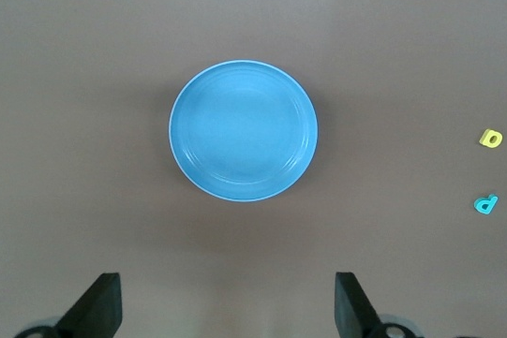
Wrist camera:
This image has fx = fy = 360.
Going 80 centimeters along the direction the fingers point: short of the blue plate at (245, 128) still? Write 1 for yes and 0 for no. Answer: 0
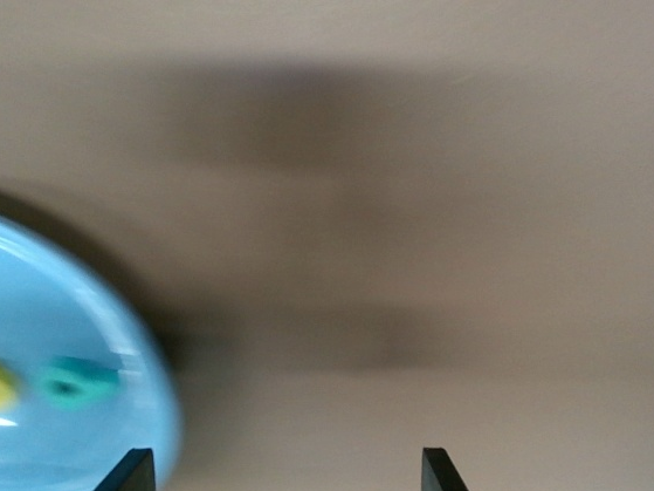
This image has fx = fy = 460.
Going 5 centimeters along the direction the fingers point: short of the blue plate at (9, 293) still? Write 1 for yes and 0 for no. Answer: 0
